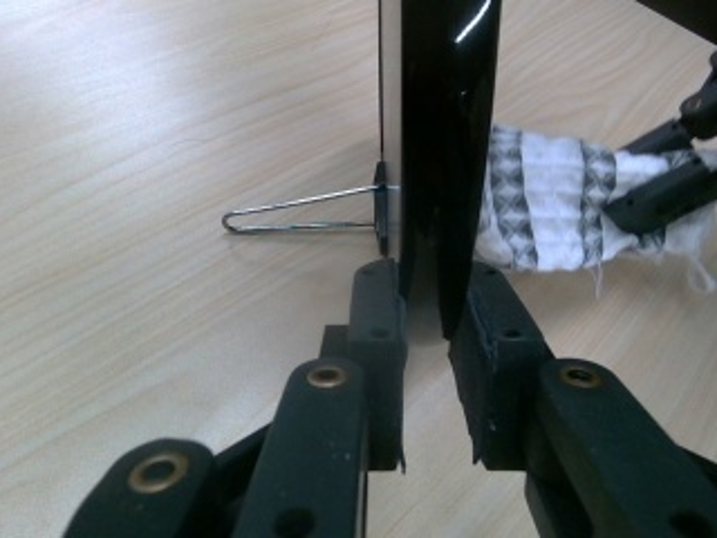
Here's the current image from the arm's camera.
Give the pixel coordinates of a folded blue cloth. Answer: I can't spot any folded blue cloth.
What's the distance to the point at (520, 494) from the camera position (centimeters)? Roughly is fine. Answer: 18 cm
Find the thin glossy board. Give the pixel, then the depth in centimeters. Answer: (447, 135), 7 cm
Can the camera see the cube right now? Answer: No
